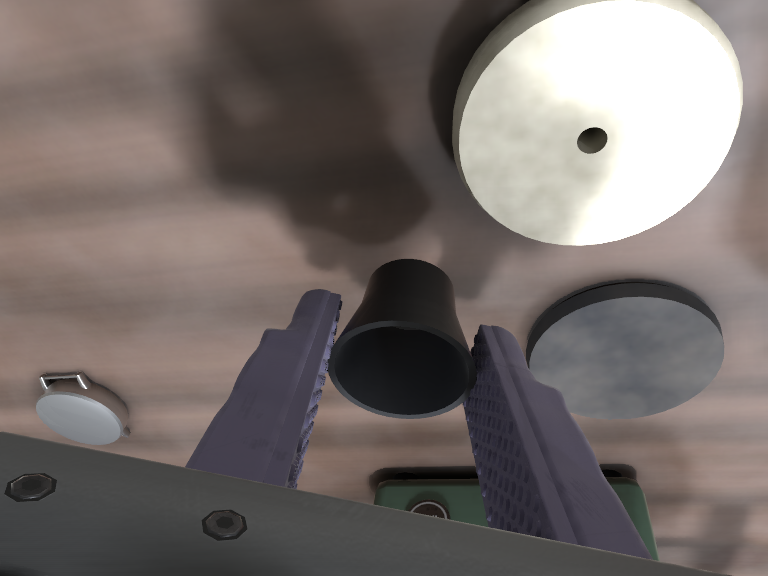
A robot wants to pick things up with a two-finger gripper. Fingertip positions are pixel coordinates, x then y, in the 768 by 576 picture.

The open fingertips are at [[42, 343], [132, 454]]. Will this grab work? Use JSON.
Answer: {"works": true}

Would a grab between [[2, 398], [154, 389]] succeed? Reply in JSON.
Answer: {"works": true}

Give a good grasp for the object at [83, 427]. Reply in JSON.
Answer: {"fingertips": [[12, 373], [148, 432]]}

